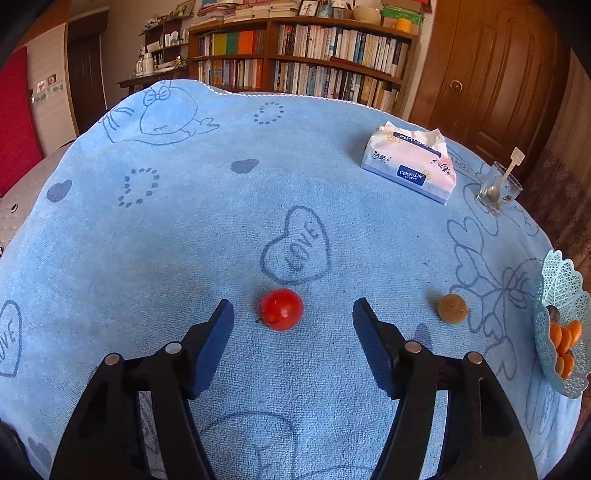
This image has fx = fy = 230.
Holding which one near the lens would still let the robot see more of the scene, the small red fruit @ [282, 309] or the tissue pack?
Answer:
the small red fruit
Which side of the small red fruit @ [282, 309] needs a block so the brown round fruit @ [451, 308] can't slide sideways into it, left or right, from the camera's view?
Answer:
right
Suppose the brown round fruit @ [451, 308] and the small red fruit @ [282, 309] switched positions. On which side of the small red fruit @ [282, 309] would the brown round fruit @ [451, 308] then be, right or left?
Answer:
left
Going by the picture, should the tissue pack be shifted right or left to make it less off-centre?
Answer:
left
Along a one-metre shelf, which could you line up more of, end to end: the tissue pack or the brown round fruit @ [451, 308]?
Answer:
the brown round fruit
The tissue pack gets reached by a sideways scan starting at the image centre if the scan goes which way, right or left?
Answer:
right
